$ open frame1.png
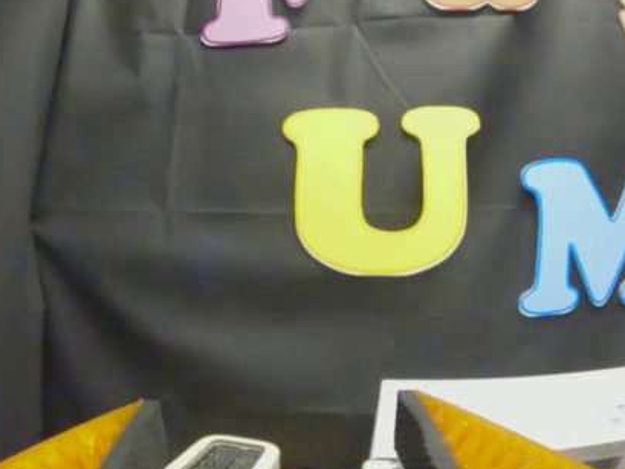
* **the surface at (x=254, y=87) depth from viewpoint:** 88.9 cm
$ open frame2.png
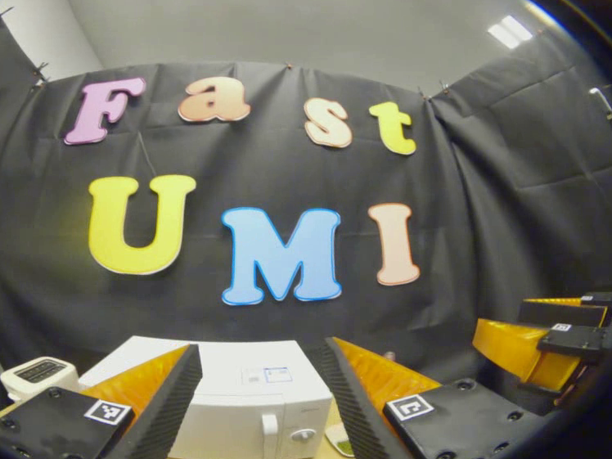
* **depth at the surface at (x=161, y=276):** 62.3 cm
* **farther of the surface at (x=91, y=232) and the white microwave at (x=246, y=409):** The surface at (x=91, y=232)
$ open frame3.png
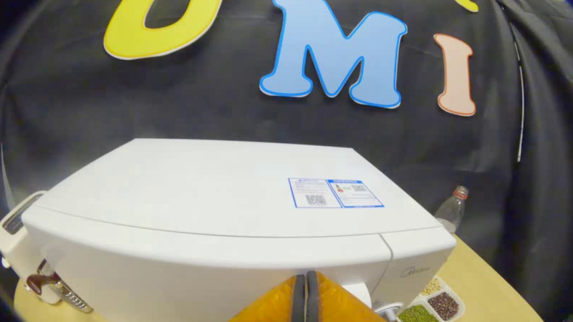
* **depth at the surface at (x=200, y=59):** 41.8 cm
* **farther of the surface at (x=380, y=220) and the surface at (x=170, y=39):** The surface at (x=170, y=39)
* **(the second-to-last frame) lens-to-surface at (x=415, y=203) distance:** 94.2 cm
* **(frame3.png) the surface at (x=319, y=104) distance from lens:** 50.1 cm
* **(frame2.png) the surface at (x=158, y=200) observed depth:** 66.8 cm
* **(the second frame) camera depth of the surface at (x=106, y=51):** 138.2 cm
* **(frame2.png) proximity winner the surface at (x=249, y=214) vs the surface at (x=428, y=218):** The surface at (x=249, y=214)
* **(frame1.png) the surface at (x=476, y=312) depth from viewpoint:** 81.0 cm
